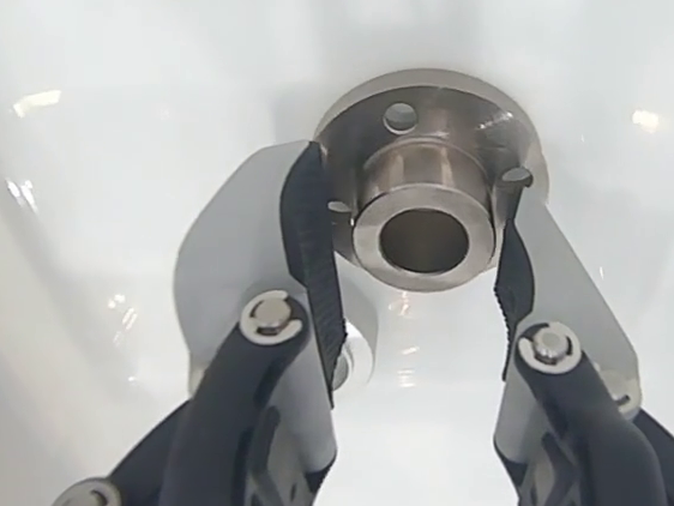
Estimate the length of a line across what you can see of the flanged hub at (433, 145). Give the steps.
Actual span: about 4.8 cm
Endpoints: (365, 270), (472, 77)
Apparent span = sqrt((472 - 365)^2 + (270 - 77)^2) = 221 px
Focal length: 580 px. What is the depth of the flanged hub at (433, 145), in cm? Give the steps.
Depth = focal length * actual span / apparent span = 580 * 4.8 / 221 = 12.6 cm
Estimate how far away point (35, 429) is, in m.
0.199
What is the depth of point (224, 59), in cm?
12.0
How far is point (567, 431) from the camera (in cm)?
7.4
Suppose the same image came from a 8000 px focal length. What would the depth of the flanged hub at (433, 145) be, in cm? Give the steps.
Depth = focal length * actual span / apparent span = 8000 * 4.8 / 221 = 173.8 cm
